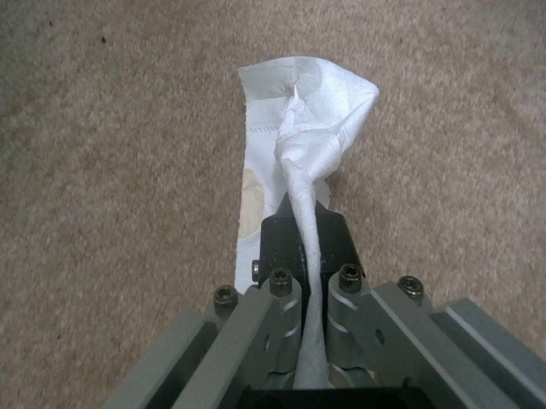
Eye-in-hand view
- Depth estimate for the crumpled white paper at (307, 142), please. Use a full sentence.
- The camera is separated from the crumpled white paper at (307, 142) by 13.7 cm.
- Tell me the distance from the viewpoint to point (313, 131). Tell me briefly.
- The range from the camera to point (313, 131) is 14.0 cm.
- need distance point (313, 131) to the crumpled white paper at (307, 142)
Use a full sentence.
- In the real scene, point (313, 131) and the crumpled white paper at (307, 142) are separated by 0.7 cm, point to point.
